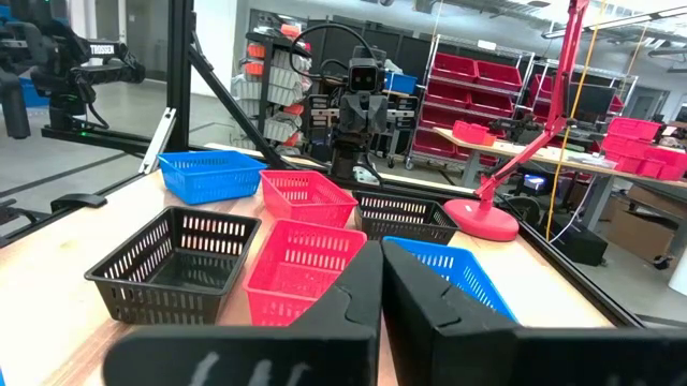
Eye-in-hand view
### what correction lines the end effector up with the black basket at x=165, y=277? horizontal and vertical
(Unit: millimetres) No need to be exact.
Left: 198 mm; down: 152 mm

### How far must the end effector move forward until its tips are level with the black basket at x=165, y=277 (millimetres)? No need to be exact.
211 mm

